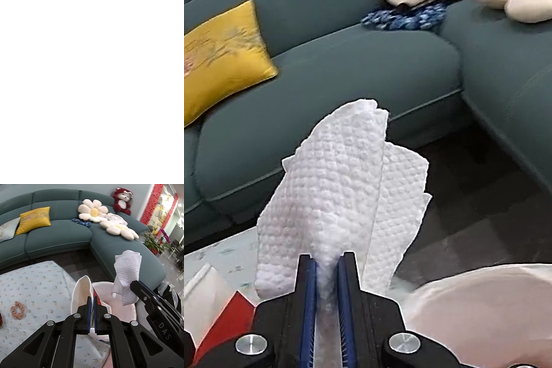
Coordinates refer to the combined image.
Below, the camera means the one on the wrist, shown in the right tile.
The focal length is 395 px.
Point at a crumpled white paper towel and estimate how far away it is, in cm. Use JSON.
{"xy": [344, 176], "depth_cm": 12.9}
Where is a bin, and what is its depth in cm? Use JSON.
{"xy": [548, 335], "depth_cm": 32.7}
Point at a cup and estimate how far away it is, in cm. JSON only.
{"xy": [198, 303], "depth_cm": 15.8}
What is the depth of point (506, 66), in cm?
71.0
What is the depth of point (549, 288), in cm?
29.7
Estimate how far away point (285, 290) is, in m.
0.130
